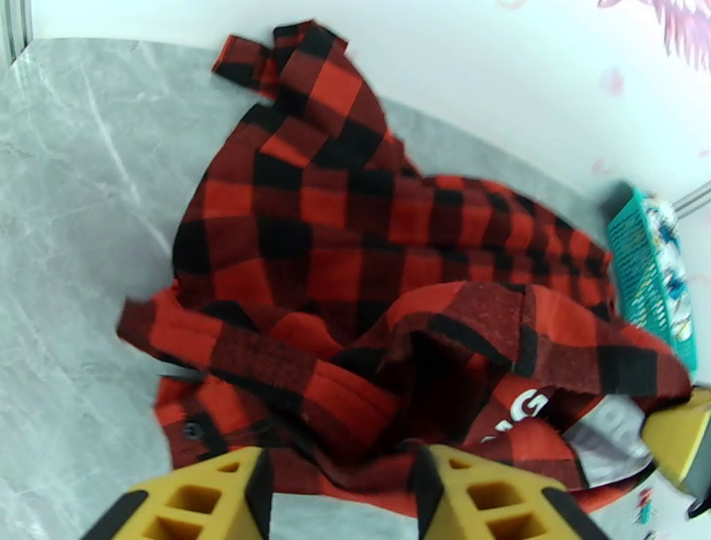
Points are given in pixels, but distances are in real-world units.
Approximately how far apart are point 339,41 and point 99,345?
33.1 centimetres

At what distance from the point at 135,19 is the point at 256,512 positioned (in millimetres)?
439

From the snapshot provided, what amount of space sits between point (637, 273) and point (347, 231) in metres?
0.532

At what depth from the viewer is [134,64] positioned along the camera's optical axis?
27.6 centimetres

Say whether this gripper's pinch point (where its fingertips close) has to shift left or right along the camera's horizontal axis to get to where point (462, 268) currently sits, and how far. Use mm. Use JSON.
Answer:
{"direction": "right", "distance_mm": 104}

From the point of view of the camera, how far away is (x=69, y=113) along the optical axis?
0.764ft

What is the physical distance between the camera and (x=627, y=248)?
51.0 cm

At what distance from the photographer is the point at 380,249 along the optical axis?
0.291 m

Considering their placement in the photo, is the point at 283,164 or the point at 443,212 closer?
the point at 283,164

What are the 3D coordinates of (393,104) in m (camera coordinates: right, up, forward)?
(0.056, 0.204, 0.403)

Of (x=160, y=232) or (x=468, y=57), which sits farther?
(x=468, y=57)

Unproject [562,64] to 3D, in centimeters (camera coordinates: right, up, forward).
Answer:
(26.2, 25.8, 33.1)

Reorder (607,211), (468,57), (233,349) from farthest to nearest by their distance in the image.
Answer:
(607,211)
(468,57)
(233,349)

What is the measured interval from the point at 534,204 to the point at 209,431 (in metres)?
0.436

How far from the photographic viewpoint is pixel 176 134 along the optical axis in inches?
10.74

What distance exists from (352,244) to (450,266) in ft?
0.319

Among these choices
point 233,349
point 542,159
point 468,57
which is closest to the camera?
point 233,349

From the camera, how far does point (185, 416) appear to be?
0.178m

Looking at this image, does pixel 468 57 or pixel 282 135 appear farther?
pixel 468 57

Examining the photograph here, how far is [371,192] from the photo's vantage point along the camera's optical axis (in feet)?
1.017

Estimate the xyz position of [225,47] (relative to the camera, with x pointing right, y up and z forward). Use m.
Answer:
(-0.121, 0.233, 0.307)

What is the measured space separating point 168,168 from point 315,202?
12.4cm

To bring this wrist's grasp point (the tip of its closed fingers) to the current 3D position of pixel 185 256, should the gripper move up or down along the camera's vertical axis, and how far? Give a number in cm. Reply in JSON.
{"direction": "up", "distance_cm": 6.3}

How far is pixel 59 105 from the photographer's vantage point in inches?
9.03

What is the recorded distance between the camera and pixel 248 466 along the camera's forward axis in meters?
0.076

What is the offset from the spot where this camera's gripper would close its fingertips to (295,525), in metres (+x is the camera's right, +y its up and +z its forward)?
(-0.037, -0.122, 0.123)

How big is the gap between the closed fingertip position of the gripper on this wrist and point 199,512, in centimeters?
4.3
